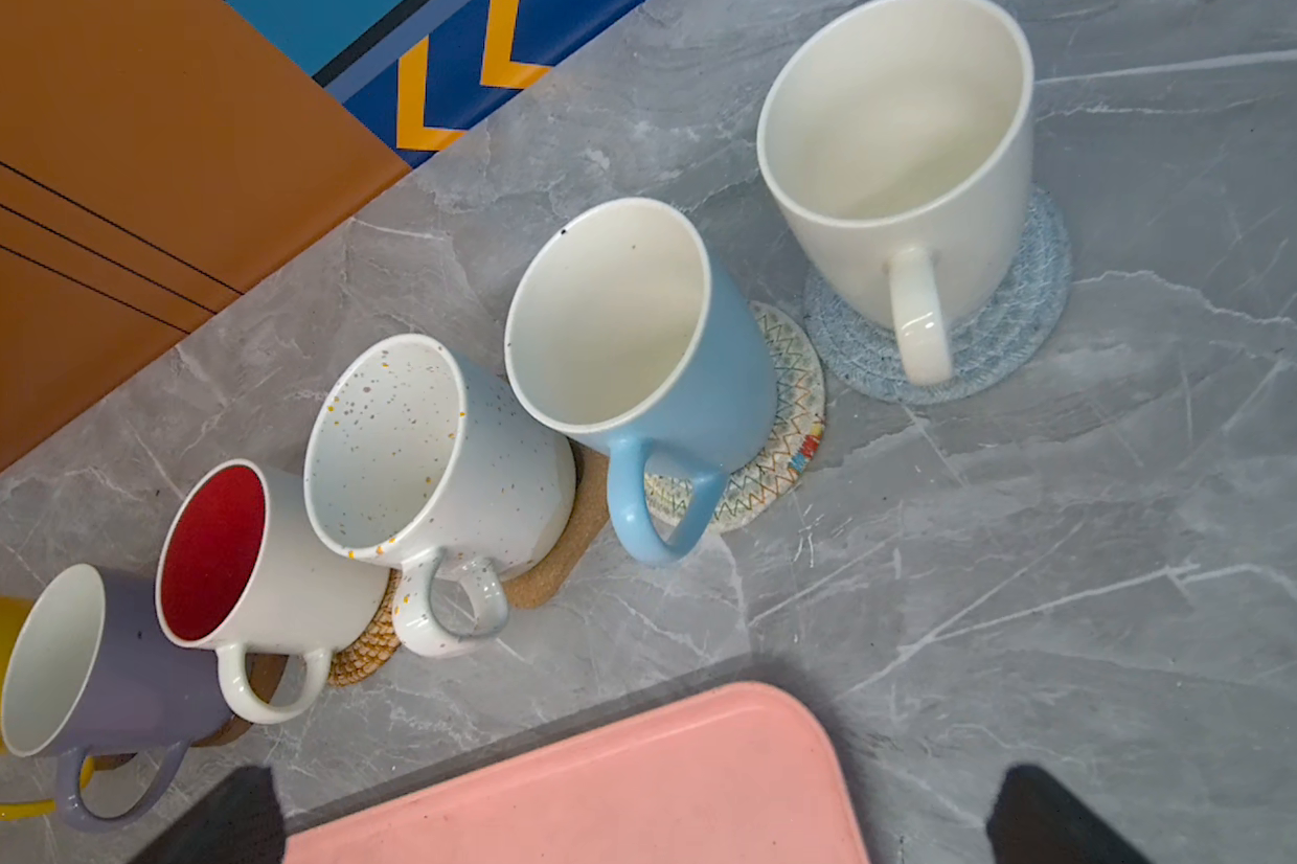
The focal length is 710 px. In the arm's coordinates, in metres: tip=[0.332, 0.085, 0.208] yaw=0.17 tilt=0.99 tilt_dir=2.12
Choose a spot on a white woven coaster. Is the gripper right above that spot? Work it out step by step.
White woven coaster: at (786, 423)
Going straight down, the gripper lands at: (906, 760)
Offset right in the image ≈ -0.031 m
Offset up in the image ≈ 0.125 m
Image right, in the arm's axes = (cos(yaw), sin(yaw)) = (cos(0.17), sin(0.17)) = (0.986, 0.169)
Image up, in the arm's axes = (-sin(yaw), cos(yaw)) = (-0.169, 0.986)
Move = offset right × image right + offset up × image up = -0.031 × (0.986, 0.169) + 0.125 × (-0.169, 0.986) = (-0.052, 0.118) m
New position = tip + move = (0.332, 0.085) + (-0.052, 0.118) = (0.280, 0.203) m
Distance to move = √((-0.052)² + 0.118²) = 0.129 m
Lined up (within 0.02 m)? 0.129 ≥ 0.02, so no
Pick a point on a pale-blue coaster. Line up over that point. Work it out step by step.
Pale-blue coaster: at (1013, 313)
Going straight down, the gripper lands at: (906, 760)
Offset right in the image ≈ 0.064 m
Offset up in the image ≈ 0.150 m
Image right, in the arm's axes = (cos(yaw), sin(yaw)) = (cos(0.17), sin(0.17)) = (0.986, 0.169)
Image up, in the arm's axes = (-sin(yaw), cos(yaw)) = (-0.169, 0.986)
Move = offset right × image right + offset up × image up = 0.064 × (0.986, 0.169) + 0.150 × (-0.169, 0.986) = (0.038, 0.159) m
New position = tip + move = (0.332, 0.085) + (0.038, 0.159) = (0.370, 0.244) m
Distance to move = √(0.038² + 0.159²) = 0.163 m
Lined up already (within 0.02 m)? 0.163 ≥ 0.02, so no
